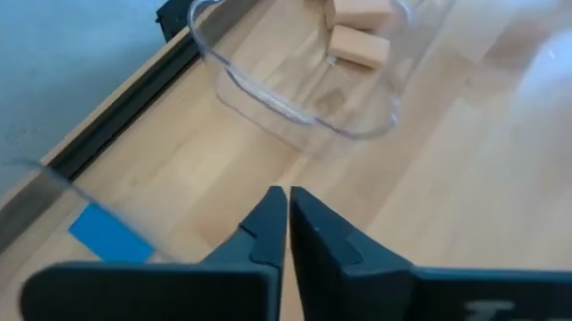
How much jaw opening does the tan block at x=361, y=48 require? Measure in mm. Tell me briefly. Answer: roughly 33 millimetres
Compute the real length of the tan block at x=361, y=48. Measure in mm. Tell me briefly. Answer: About 69 millimetres.
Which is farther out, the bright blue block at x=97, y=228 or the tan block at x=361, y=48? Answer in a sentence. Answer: It's the tan block.
